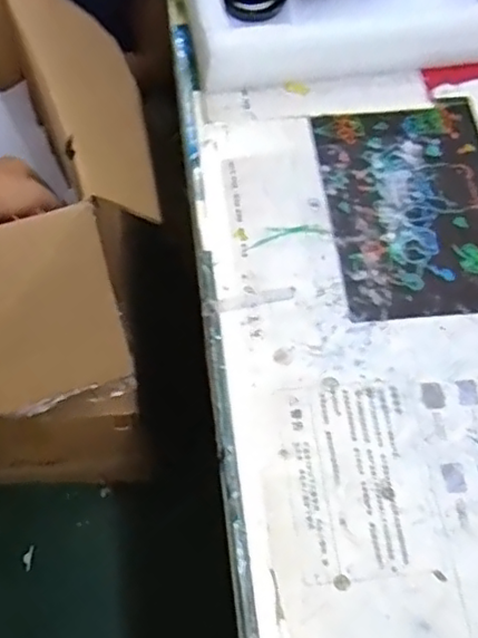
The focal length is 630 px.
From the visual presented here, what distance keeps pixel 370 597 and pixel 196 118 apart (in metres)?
0.400

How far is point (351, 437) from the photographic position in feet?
1.407

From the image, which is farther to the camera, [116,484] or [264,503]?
[116,484]

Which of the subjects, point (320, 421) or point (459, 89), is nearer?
point (320, 421)

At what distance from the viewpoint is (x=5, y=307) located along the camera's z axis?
58.3 cm

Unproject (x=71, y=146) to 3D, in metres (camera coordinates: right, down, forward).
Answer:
(-0.156, -0.157, 0.605)

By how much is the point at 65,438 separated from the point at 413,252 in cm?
60.6

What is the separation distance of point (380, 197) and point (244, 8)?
207 mm

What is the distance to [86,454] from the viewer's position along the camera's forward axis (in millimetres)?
992

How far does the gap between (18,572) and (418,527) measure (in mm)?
885

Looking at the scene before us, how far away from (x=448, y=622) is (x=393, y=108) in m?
0.420

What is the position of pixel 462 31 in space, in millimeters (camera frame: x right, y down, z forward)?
(198, -251, 609)

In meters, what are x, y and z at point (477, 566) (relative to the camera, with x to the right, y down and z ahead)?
(0.151, 0.157, 0.393)

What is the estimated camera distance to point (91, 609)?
1.080 m

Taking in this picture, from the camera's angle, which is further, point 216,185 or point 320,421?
point 216,185

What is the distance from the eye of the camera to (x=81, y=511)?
1.126 meters

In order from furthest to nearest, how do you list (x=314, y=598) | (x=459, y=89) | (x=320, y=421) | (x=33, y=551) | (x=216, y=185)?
1. (x=33, y=551)
2. (x=459, y=89)
3. (x=216, y=185)
4. (x=320, y=421)
5. (x=314, y=598)

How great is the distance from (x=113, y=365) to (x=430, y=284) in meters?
0.324

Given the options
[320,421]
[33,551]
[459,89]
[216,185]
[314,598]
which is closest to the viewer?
[314,598]

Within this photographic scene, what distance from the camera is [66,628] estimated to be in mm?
1061

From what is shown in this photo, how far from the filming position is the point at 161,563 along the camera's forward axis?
1.121 m

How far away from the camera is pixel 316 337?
1.526 ft

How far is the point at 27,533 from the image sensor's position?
1.082 meters
